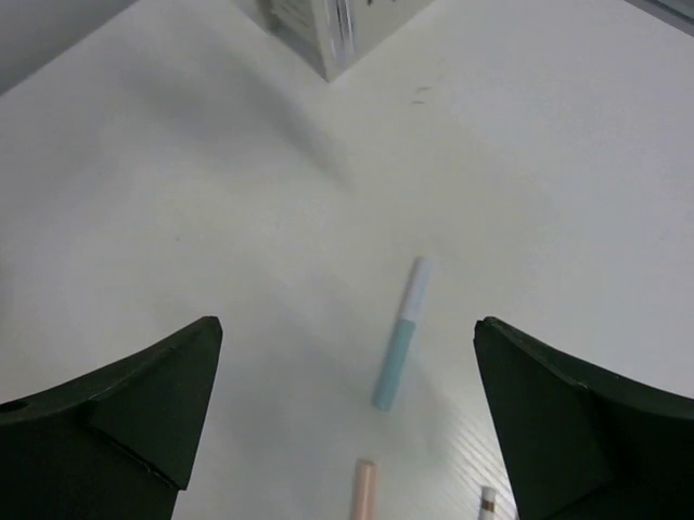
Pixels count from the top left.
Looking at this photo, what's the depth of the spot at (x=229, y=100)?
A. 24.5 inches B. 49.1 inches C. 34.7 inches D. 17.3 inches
D

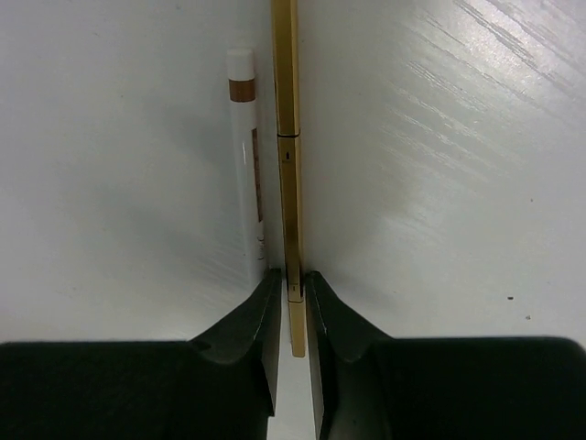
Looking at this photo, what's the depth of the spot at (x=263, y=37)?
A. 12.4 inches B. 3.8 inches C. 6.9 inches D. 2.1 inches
B

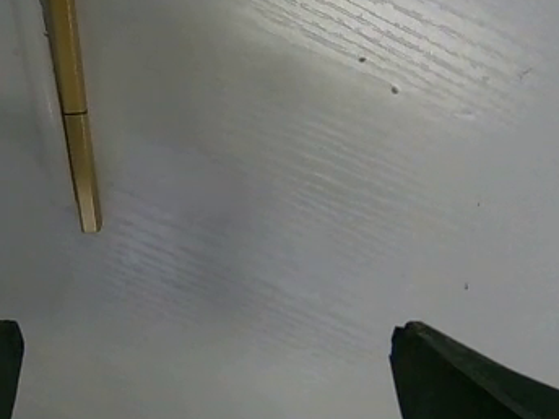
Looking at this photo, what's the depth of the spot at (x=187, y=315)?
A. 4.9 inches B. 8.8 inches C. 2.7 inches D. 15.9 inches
B

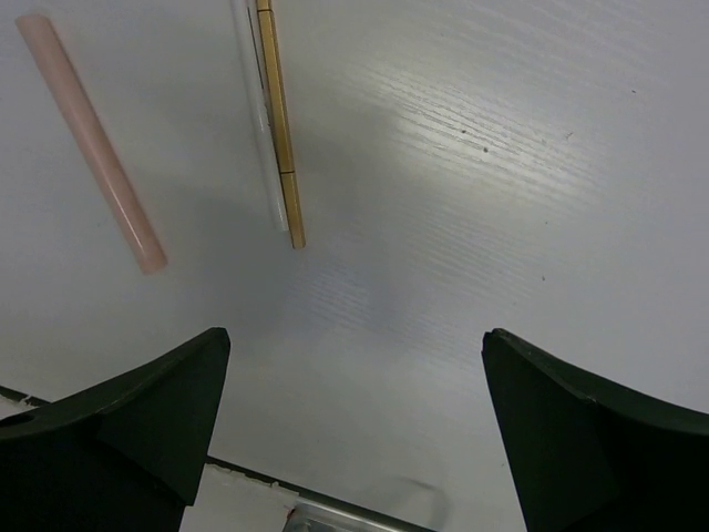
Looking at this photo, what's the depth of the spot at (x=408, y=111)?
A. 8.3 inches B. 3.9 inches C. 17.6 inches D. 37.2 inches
A

